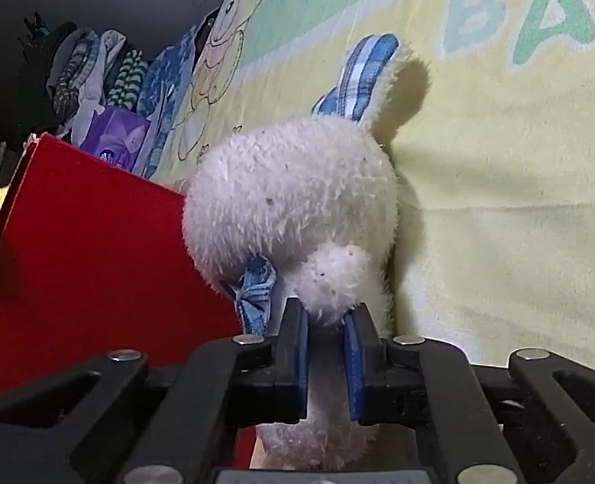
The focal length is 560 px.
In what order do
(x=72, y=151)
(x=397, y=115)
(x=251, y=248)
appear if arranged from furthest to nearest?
(x=397, y=115), (x=72, y=151), (x=251, y=248)

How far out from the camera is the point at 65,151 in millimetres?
212

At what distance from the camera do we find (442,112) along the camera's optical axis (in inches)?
8.26

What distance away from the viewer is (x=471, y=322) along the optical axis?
0.540 feet

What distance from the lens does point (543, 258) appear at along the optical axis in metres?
0.149

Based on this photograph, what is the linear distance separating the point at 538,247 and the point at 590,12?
0.262 ft

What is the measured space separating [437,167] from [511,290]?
6.3cm

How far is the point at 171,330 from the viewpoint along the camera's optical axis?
0.758 ft

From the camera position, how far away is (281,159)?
168 mm

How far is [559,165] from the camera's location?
0.153 metres

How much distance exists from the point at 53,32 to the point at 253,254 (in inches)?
35.15

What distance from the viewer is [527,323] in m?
0.147

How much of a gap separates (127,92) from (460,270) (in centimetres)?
83.3

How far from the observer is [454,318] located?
0.171 metres

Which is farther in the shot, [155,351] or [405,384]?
[155,351]

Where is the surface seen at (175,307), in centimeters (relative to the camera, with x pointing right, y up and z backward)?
(-5.1, -2.8, -23.3)

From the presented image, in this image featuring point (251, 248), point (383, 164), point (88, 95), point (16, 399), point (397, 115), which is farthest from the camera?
point (88, 95)

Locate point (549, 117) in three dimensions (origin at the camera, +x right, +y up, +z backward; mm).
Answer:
(78, 37, -162)

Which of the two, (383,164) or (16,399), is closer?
(16,399)

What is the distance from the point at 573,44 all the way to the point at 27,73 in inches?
37.29

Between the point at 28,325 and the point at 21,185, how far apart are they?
0.053 meters

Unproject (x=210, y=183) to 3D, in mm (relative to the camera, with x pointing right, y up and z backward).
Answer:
(-27, 18, -176)

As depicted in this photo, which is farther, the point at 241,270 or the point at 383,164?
the point at 383,164
